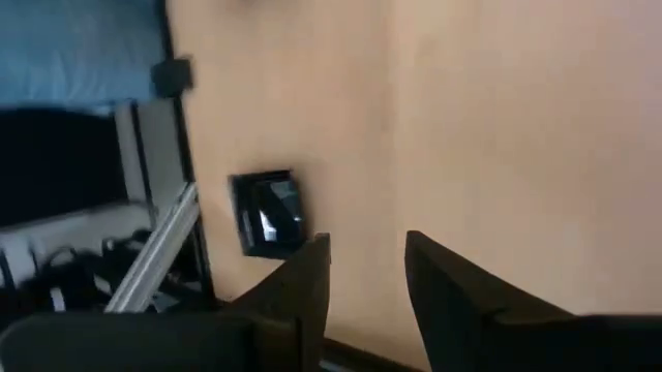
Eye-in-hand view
end effector lateral offset to the glossy square plate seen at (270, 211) = 5.4 centimetres left
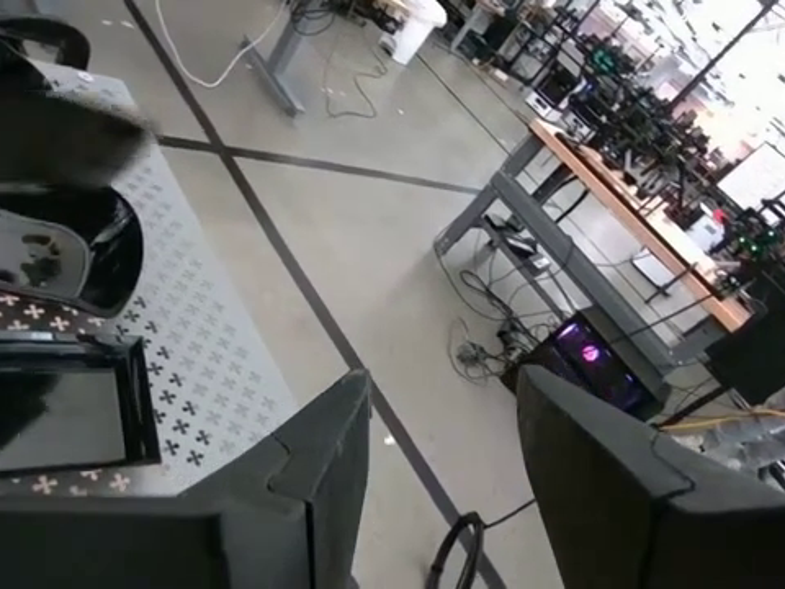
end effector lateral offset to the square black plate seen at (56, 408) = 14.4 centimetres left
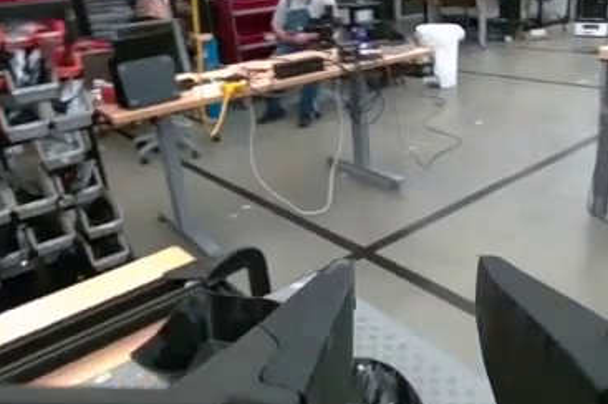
end effector lateral offset to the plate seen at (216, 325) = 12.1 centimetres left
